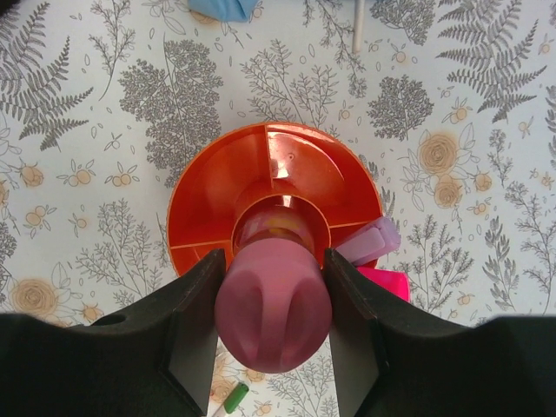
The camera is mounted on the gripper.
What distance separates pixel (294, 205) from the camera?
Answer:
It's about 20.5 cm away.
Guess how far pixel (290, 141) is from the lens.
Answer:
Looks like 23.7 cm.
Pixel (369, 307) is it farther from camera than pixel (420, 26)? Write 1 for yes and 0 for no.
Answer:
0
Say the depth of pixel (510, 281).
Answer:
Looks like 36.5 cm.
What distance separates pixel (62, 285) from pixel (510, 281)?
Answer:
Close to 45.7 cm.
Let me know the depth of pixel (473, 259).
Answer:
35.6 cm or so.
